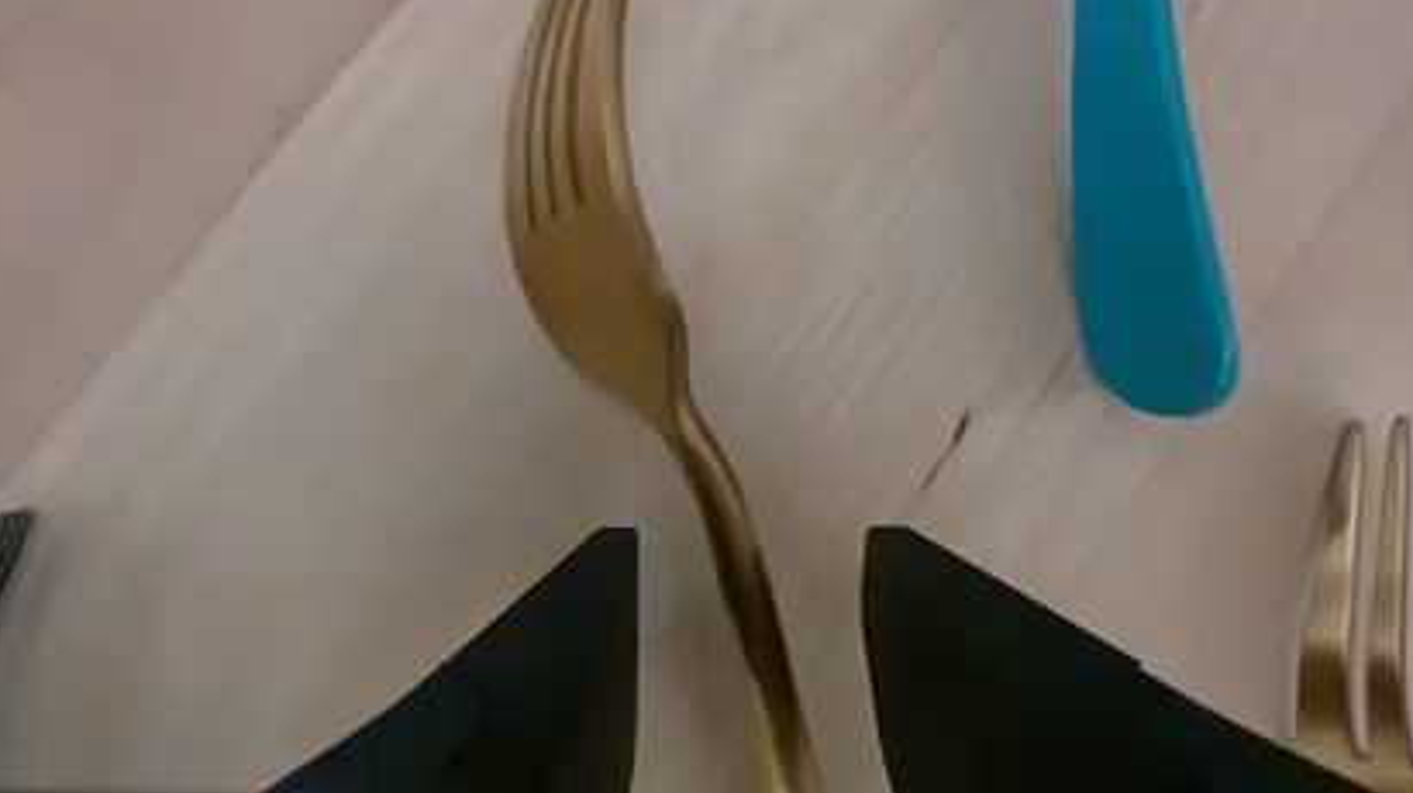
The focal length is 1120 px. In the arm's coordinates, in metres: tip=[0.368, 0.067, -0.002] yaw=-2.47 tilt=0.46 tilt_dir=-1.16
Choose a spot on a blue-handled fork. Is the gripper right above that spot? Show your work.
Blue-handled fork: at (1135, 91)
Spot straight below the gripper: (736, 568)
Gap right in the picture ≈ 0.038 m
Gap up in the picture ≈ 0.046 m
Picture right, in the arm's axes = (cos(yaw), sin(yaw)) = (cos(-2.47), sin(-2.47)) = (-0.783, -0.622)
Picture up, in the arm's axes = (-sin(yaw), cos(yaw)) = (0.622, -0.783)
Move = gap right · picture right + gap up · picture up = 0.038 · (-0.783, -0.622) + 0.046 · (0.622, -0.783) = (-0.001, -0.060) m
New position = tip + move = (0.368, 0.067) + (-0.001, -0.060) = (0.367, 0.007) m
Length of the move = √((-0.001)² + (-0.060)²) = 0.060 m
Lined up (within 0.02 m)? 0.060 ≥ 0.02, so no
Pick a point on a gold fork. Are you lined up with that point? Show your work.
Gold fork: at (642, 301)
Spot straight below the gripper: (736, 568)
Gap right in the picture ≈ -0.010 m
Gap up in the picture ≈ 0.026 m
Picture right, in the arm's axes = (cos(yaw), sin(yaw)) = (cos(-2.47), sin(-2.47)) = (-0.783, -0.622)
Picture up, in the arm's axes = (-sin(yaw), cos(yaw)) = (0.622, -0.783)
Move = gap right · picture right + gap up · picture up = -0.010 · (-0.783, -0.622) + 0.026 · (0.622, -0.783) = (0.024, -0.014) m
New position = tip + move = (0.368, 0.067) + (0.024, -0.014) = (0.392, 0.053) m
Length of the move = √(0.024² + (-0.014)²) = 0.028 m
Lined up (within 0.02 m)? 0.028 ≥ 0.02, so no
